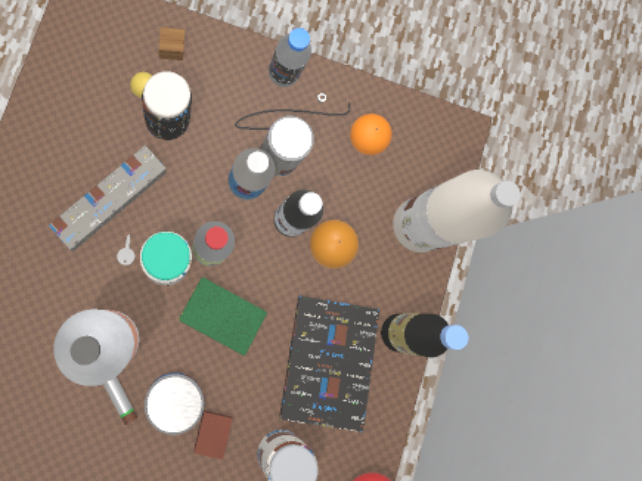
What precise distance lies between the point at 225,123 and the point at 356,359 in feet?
1.37

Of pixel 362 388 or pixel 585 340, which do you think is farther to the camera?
pixel 585 340

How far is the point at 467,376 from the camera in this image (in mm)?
1876

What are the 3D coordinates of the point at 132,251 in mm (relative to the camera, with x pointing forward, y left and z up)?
(1080, 284, -17)

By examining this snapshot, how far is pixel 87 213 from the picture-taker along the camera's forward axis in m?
1.04

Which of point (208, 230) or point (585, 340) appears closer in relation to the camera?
point (208, 230)

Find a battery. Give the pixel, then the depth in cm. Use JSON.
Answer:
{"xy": [120, 402], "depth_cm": 103.9}

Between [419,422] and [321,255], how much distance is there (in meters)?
1.08

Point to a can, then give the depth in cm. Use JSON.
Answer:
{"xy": [288, 143], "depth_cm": 102.4}

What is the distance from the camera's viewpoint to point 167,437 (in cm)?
106.8

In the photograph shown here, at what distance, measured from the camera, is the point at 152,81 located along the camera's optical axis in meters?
0.98

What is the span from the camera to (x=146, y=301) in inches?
42.55

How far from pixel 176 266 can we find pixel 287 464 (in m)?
0.30

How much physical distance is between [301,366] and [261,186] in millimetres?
281

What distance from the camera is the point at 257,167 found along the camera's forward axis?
0.99 meters

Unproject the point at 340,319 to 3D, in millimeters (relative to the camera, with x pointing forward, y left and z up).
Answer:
(1122, -29, -120)

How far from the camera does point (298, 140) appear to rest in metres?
1.03

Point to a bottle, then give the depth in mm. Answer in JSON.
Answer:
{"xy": [213, 244], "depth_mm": 960}

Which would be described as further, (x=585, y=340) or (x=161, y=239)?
(x=585, y=340)

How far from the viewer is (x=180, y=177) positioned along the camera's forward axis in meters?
1.11
